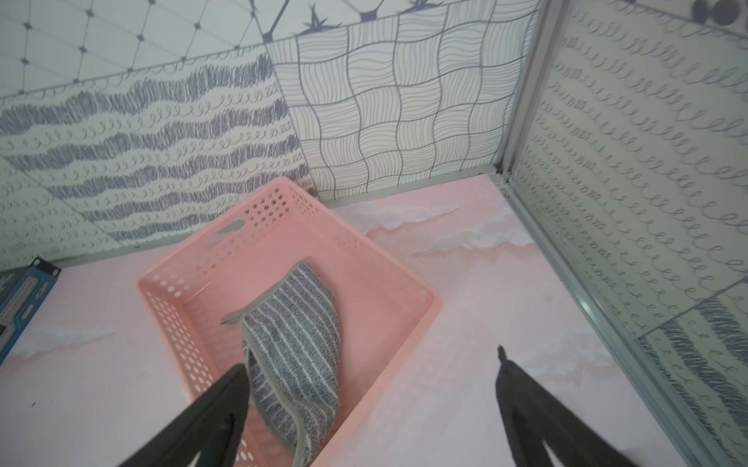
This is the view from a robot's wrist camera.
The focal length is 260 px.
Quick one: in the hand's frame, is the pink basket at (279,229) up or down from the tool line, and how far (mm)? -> Down by 131 millimeters
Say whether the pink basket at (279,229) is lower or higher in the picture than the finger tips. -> Higher
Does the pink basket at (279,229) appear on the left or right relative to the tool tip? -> Left
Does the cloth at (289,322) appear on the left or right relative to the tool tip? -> Left
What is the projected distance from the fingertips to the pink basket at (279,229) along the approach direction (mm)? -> ~378 millimeters
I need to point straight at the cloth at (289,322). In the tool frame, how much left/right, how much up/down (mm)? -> Left by 110 millimeters, down by 172 millimeters
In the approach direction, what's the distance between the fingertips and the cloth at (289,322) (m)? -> ~0.200 meters
